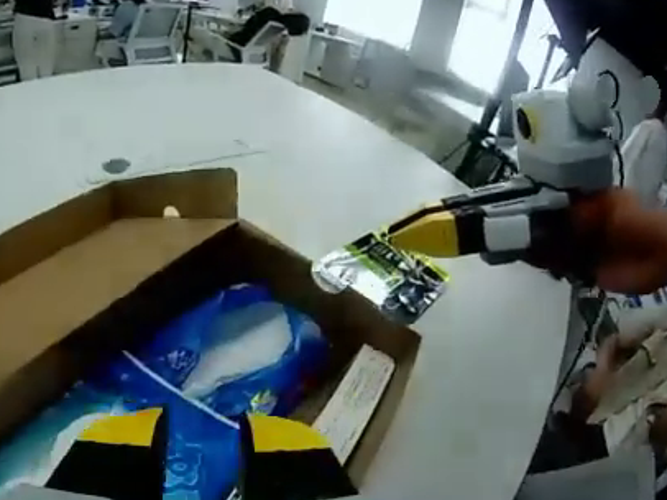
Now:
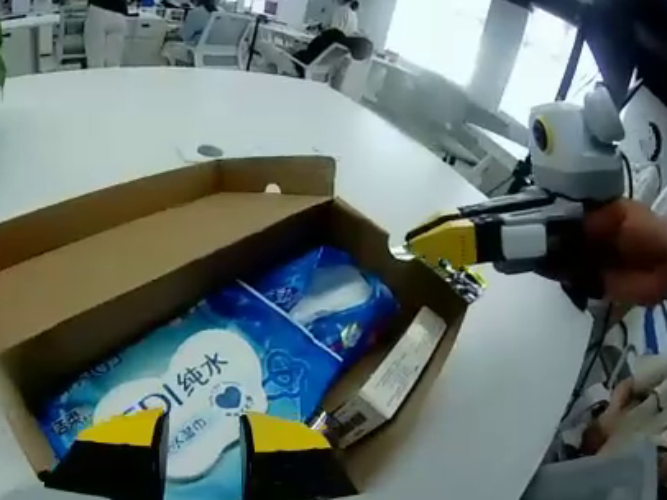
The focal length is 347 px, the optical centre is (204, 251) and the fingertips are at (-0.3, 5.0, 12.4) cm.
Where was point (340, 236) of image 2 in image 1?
[253, 265]
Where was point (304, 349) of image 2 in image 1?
[201, 430]
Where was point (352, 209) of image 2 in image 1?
[262, 233]
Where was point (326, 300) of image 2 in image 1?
[231, 359]
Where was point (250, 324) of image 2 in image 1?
[137, 403]
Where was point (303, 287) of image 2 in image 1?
[199, 347]
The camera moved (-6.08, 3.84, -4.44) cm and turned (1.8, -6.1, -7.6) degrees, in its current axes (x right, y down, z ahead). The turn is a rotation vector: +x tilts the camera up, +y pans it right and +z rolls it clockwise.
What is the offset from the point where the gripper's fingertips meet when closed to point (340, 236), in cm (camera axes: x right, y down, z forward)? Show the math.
Same point in image 1: (253, 265)
Lens distortion: too large to triangulate
Depth by eye: about 29.2 cm
Right of the camera: about 12.1 cm
Down from the camera: about -1.4 cm
From the fingertips = (right, down, depth) - fingertips = (12.1, -1.4, 29.2) - (-0.3, 5.0, 12.4) = (12.4, -6.4, 16.8) cm
If I closed now, would that point be between the fingertips? no
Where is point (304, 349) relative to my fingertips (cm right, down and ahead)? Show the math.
Same point in image 1: (201, 430)
Lens distortion: too large to triangulate
Depth by eye: about 21.4 cm
Right of the camera: about 6.6 cm
Down from the camera: about 6.4 cm
From the fingertips = (right, down, depth) - fingertips = (6.6, 6.4, 21.4) - (-0.3, 5.0, 12.4) = (6.9, 1.4, 9.0) cm
If I closed now, would that point be between the fingertips? no
